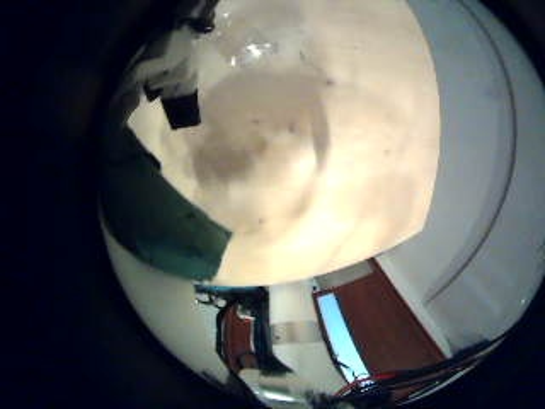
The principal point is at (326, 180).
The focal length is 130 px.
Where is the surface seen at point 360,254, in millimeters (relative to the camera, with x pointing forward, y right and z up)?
(220, 63, -144)

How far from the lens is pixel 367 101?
5.34 inches

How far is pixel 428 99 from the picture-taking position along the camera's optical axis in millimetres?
155

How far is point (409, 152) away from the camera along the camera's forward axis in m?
0.174

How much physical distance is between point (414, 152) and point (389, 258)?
145.7 cm

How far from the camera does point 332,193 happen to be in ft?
0.534

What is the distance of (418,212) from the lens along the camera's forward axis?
0.228m

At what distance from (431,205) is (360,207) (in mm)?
804

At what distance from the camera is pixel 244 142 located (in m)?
0.118

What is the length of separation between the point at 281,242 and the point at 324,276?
1438mm

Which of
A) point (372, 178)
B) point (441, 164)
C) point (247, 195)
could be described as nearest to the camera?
point (247, 195)

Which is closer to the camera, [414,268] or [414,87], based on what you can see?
[414,87]

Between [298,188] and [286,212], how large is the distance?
3.6cm

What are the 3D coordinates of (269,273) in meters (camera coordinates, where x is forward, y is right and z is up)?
(0.184, -0.103, -0.167)

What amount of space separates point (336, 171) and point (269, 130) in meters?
0.088

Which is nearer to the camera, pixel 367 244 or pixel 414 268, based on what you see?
pixel 367 244

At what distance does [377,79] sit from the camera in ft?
0.421

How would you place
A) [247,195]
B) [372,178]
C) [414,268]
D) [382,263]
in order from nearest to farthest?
1. [247,195]
2. [372,178]
3. [414,268]
4. [382,263]

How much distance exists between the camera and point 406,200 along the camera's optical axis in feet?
0.671

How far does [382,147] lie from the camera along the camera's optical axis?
0.160 metres

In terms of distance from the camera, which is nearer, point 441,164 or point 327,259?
point 327,259

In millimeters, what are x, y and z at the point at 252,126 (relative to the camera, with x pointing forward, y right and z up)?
(116, -78, 55)

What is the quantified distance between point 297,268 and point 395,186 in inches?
8.52
